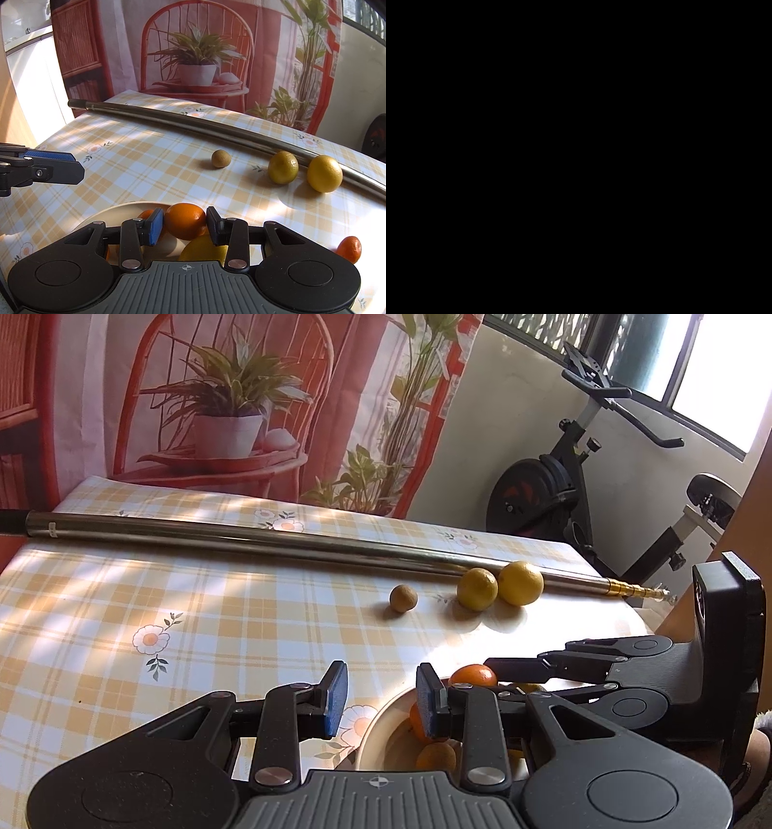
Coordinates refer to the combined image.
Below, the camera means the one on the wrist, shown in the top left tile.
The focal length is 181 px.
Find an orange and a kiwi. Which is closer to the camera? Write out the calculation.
Orange: pixel (186, 221), depth ~ 13.0 cm
Kiwi: pixel (221, 158), depth ~ 25.7 cm
Compare the depths: 13.0 < 25.7
Answer: orange
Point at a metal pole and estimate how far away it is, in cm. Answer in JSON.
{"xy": [169, 121], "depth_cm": 34.8}
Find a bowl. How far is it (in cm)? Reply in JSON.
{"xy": [113, 211], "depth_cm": 18.9}
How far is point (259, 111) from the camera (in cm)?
72.9
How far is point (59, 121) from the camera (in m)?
1.026
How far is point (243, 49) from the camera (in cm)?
52.9
